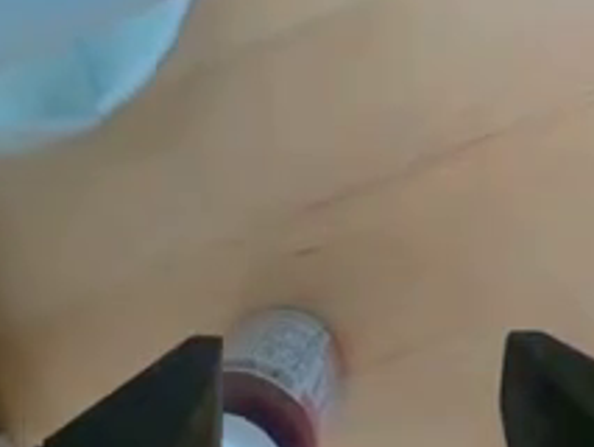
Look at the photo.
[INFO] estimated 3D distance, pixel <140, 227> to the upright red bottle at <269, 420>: 96 mm
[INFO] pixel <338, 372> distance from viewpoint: 249 mm
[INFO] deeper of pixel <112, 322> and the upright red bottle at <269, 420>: pixel <112, 322>
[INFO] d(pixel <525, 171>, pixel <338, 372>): 74 mm
